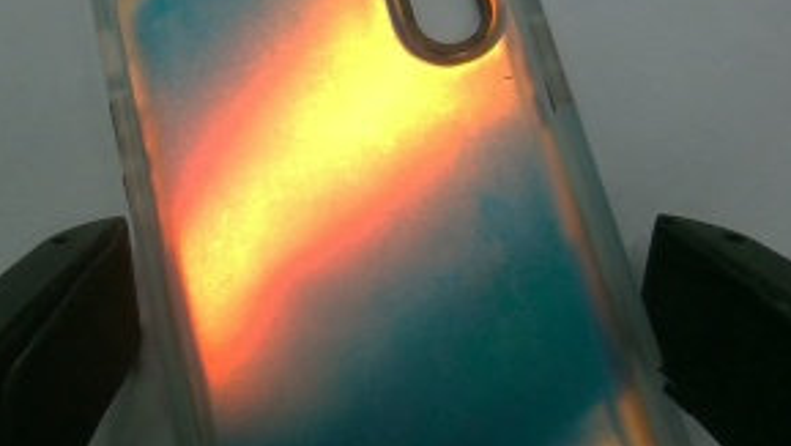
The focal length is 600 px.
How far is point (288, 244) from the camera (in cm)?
9.1
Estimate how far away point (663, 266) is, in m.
0.083
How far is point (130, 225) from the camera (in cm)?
9.3
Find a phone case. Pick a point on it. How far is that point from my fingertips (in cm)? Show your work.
Where the fingertips would meet: pixel (379, 247), depth: about 11.4 cm
Phone case: pixel (390, 296), depth: about 9.0 cm
Forward = object depth - fingertip depth = 9.0 - 11.4 = -2.4 cm
Right of the fingertips: about 0.0 cm
Down from the fingertips: about 0.6 cm
Straight-line distance = sqrt(forward^2 + right^2 + down^2) = sqrt((-2.4)^2 + 0.0^2 + 0.6^2) = 2.5 cm
